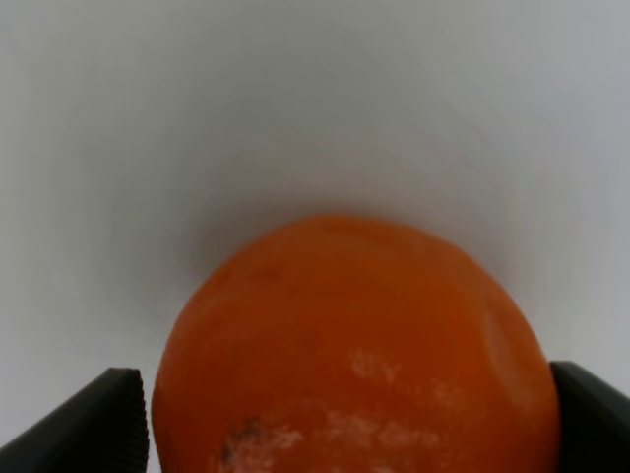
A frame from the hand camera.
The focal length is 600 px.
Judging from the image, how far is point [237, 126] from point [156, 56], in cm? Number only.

2.0

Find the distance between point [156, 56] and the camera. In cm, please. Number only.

11.8

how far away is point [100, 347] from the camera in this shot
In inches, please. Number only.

5.5

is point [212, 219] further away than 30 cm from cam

No.

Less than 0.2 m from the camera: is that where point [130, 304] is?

Yes.

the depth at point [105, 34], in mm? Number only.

118

